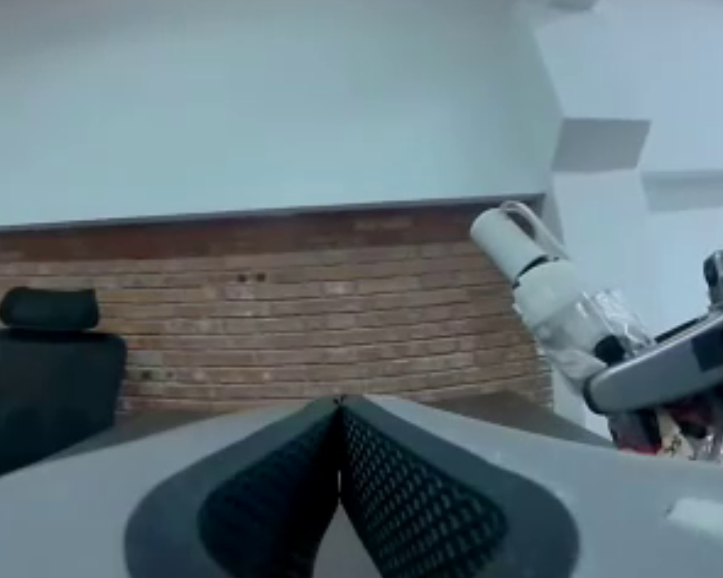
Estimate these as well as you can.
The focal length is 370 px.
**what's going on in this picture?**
a dark two-fingered gripper points across a pale surface toward a brick wall, with a black chair on the left and a white robot arm on the right.

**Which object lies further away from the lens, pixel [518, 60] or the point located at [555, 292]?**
pixel [518, 60]

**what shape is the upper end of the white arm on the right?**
it's shaped like a cylinder.

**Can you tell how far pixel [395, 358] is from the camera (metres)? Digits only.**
1.37

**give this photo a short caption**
gripper view of a room with a robot arm

